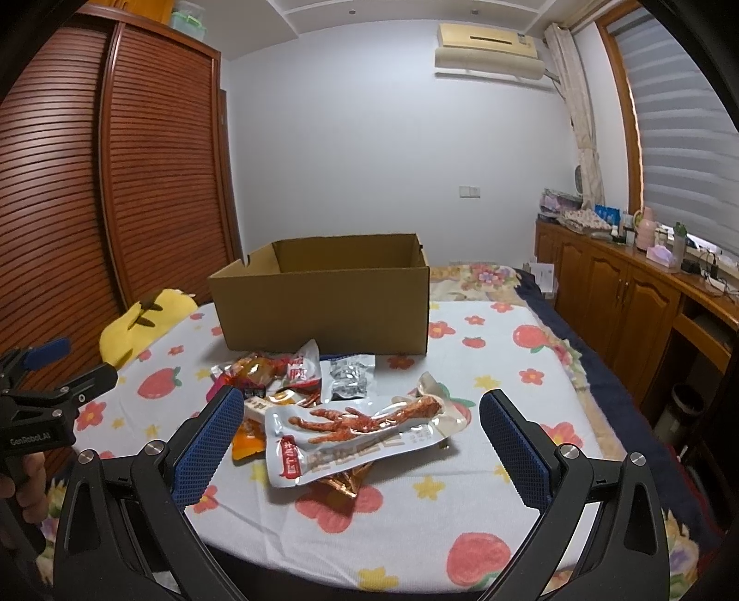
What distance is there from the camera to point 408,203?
206.9cm

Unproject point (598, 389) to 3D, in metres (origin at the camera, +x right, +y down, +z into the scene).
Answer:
(0.647, 0.227, 0.552)

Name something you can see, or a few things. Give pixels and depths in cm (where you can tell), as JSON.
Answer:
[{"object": "orange pouch", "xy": [247, 442], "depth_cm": 23.6}, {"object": "clear chicken-foot packet", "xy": [360, 432]}]

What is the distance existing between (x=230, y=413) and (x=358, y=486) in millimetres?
150

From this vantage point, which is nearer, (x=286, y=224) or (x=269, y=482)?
(x=269, y=482)

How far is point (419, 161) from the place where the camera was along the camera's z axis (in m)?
1.918

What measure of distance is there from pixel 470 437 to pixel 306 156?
2250mm

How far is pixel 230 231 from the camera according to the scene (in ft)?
4.352

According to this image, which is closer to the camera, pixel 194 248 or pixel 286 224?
pixel 194 248

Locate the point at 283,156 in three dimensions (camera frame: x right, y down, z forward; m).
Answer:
(-0.633, -1.203, 2.008)

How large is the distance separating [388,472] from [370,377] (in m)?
0.113

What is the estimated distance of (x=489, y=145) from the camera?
177.8 cm

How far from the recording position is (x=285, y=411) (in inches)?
9.07

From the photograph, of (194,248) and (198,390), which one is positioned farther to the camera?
(194,248)

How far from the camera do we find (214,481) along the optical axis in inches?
7.80

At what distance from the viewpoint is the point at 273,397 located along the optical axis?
278mm

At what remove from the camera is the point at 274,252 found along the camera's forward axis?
22.55 inches

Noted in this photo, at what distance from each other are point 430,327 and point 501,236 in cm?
201.2
